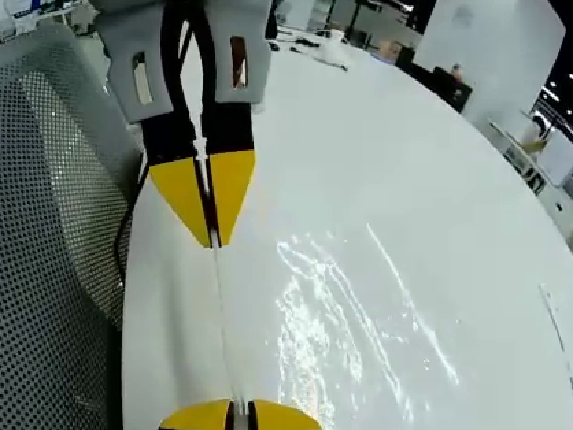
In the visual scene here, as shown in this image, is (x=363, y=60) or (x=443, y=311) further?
(x=363, y=60)

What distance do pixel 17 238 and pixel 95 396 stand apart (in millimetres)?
104

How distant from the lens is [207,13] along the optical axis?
101mm

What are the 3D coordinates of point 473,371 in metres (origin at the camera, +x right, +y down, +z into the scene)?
(0.180, 0.130, 0.195)

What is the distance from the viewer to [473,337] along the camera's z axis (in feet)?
0.73

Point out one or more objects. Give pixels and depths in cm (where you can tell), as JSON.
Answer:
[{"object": "bag", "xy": [347, 321], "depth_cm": 19.6}, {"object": "dark cable", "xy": [121, 243]}]

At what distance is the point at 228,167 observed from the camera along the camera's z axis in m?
0.13

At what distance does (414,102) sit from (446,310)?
0.81 metres

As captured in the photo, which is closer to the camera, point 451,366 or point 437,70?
point 451,366

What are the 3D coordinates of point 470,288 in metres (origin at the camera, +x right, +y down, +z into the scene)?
(0.212, 0.071, 0.271)

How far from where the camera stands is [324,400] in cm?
15.0

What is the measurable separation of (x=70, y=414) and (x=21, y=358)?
0.04 metres

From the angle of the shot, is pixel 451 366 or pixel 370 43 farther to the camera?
pixel 370 43

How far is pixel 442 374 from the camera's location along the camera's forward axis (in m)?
0.18

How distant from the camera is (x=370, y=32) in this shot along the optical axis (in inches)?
182.99

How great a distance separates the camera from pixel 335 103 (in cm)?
52.3

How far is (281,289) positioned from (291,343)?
0.04 meters

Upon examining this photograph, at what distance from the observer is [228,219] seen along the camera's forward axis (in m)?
0.14
